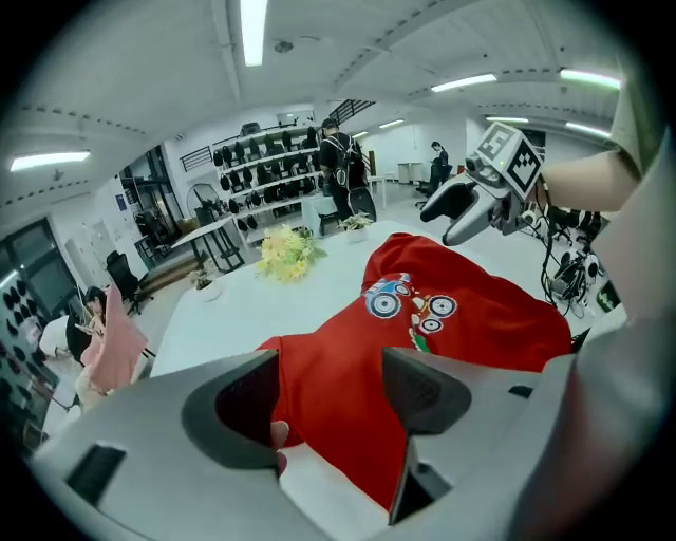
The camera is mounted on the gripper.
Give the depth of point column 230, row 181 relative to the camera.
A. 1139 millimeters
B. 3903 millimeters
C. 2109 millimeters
C. 2109 millimeters
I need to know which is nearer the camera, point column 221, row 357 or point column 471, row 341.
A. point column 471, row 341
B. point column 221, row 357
A. point column 471, row 341
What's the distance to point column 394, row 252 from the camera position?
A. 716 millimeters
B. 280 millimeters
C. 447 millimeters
B. 280 millimeters
